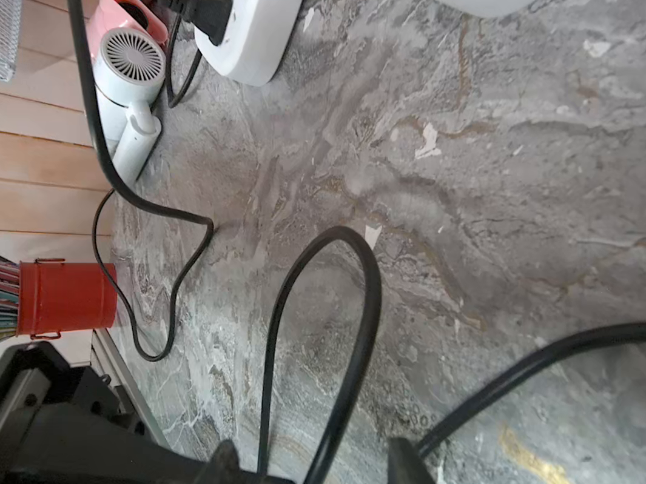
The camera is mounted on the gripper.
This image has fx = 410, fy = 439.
> Please tell me the depth of the point at column 165, row 172 as seen from the camera.
Approx. 43.2 cm.
> Please tell me the depth of the point at column 17, row 446 as seen from the camera.
Approx. 10.6 cm.
> Please tell me the depth of the point at column 65, row 437 as seen from the camera.
Approx. 11.2 cm.
> Please tell me the depth of the point at column 234, row 74 as seen from the camera.
Approx. 25.1 cm.
> Please tell me the depth of the point at column 421, row 66 as seen from the camera.
Approx. 16.9 cm.
> Please tell me the depth of the point at column 304, row 64 as seen from the camera.
Approx. 23.6 cm.
> If I'm looking through this camera, how far away is the point at column 442, row 257?
Approx. 15.9 cm.
